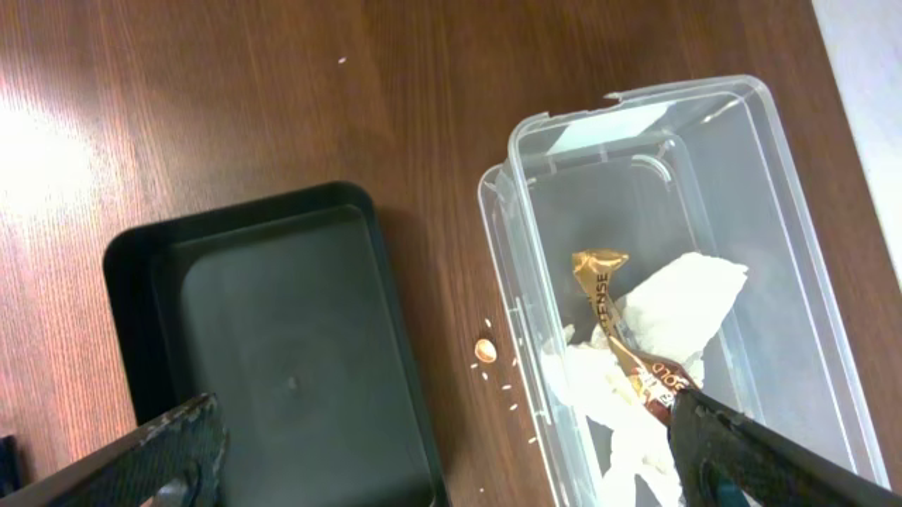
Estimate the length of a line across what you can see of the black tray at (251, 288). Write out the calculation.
True size ≈ 19.1 cm
Opposite edges: (133, 402), (406, 340)
Size in the image = √((406 − 133)² + (402 − 340)²) = 280 px
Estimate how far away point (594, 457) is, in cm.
31.2
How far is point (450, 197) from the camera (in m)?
0.382
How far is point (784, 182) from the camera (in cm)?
30.9
